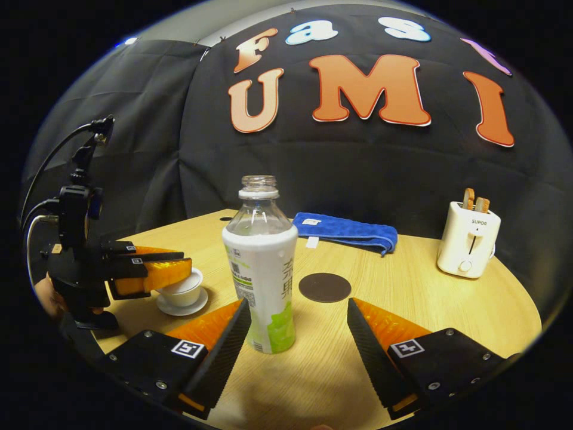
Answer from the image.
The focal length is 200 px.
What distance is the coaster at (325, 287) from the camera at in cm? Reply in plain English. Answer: The estimated depth of the coaster at (325, 287) from the camera is 30.2 cm.
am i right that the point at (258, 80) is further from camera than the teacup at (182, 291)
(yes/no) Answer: Yes
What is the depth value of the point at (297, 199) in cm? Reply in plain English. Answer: The point at (297, 199) has a depth from the camera of 64.0 cm.
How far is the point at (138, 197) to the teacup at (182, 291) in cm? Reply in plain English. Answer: The point at (138, 197) and the teacup at (182, 291) are 89.9 cm apart.
